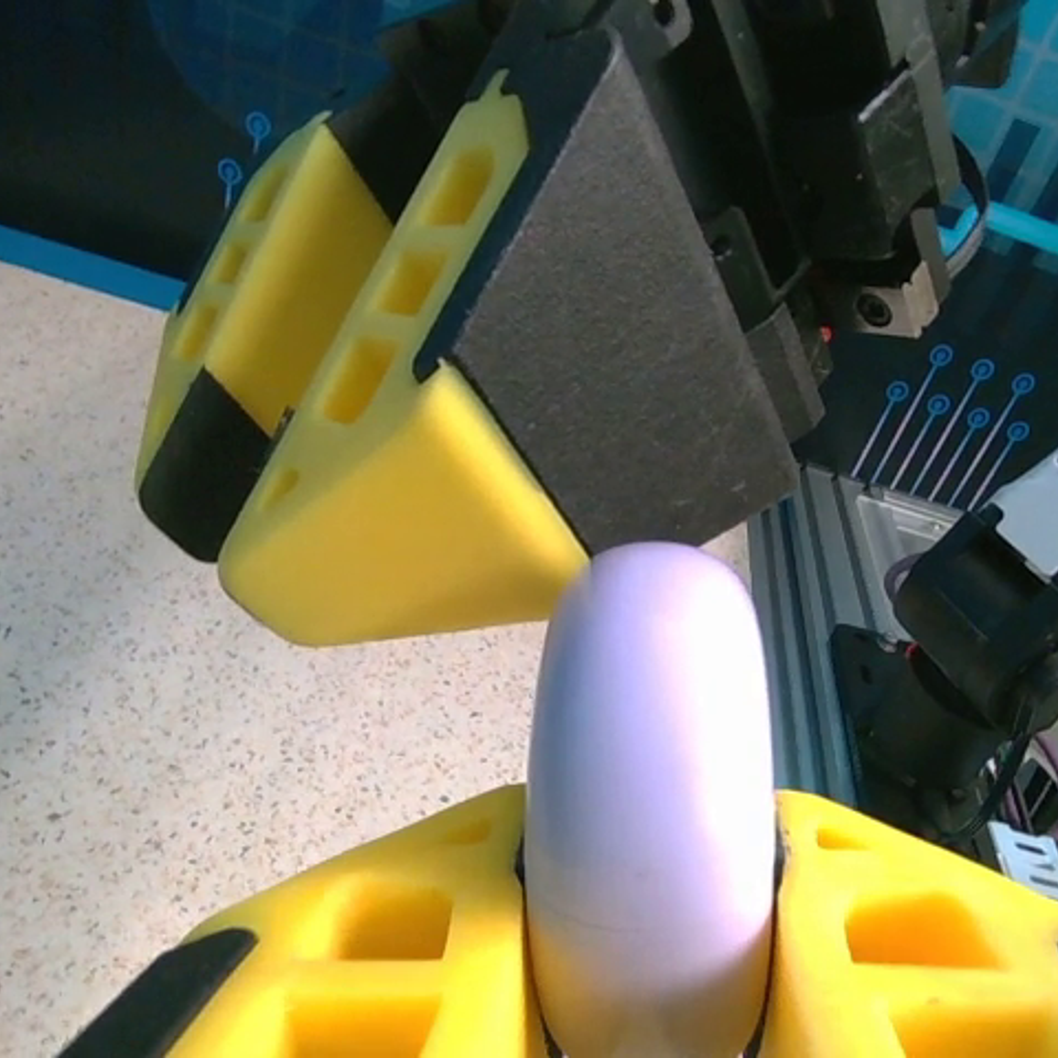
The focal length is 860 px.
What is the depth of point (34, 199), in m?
0.651
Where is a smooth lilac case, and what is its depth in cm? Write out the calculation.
Position in the image: (653, 772)
Opposite edges: (527, 800), (774, 800)
Span in the image = 774 - 527 = 247 px
Actual span ≈ 1.9 cm
Depth = focal length × actual span / span in the image = 860 × 1.9 / 247 = 6.6 cm
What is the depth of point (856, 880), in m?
0.068
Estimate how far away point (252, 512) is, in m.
0.095
